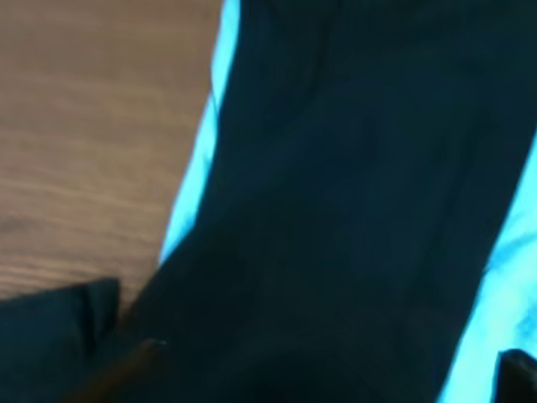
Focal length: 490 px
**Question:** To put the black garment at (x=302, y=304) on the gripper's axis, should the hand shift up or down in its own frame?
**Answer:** down

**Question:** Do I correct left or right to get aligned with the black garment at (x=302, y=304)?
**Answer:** left

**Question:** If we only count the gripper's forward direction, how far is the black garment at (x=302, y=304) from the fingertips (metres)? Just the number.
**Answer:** 0.128

